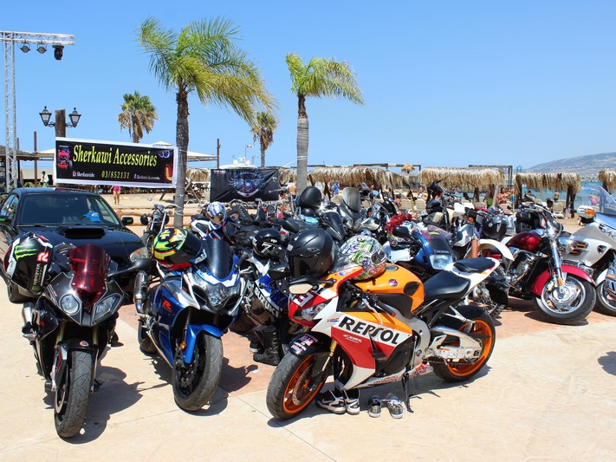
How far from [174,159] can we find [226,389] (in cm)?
990

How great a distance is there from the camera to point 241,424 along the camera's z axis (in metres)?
3.91

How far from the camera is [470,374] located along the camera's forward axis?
477 centimetres

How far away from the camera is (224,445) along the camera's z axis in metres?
3.58

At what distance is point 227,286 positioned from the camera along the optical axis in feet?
13.1

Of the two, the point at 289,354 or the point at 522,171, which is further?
the point at 522,171

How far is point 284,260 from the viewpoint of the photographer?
205 inches

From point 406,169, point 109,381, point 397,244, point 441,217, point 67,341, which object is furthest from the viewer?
point 406,169

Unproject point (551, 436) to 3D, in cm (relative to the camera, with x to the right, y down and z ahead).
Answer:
(169, 143, 381)

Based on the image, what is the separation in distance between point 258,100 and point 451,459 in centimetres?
871

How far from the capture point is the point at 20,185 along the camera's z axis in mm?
22247

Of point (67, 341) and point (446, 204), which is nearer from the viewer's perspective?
point (67, 341)

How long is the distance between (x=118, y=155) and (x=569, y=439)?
41.8ft

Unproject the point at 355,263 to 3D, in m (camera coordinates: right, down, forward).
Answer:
(0.33, 0.22, 3.80)

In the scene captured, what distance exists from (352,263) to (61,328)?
204 centimetres

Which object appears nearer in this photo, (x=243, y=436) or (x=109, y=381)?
(x=243, y=436)

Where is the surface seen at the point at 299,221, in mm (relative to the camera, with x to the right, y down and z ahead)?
(-104, -114, 6527)

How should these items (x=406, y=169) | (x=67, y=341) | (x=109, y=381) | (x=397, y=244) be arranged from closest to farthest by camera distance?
(x=67, y=341) → (x=109, y=381) → (x=397, y=244) → (x=406, y=169)

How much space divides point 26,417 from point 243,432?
160 cm

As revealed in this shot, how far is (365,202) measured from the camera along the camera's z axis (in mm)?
15430

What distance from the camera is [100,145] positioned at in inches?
543

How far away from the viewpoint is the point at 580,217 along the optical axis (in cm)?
768

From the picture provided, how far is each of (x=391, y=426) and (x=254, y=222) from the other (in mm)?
3952
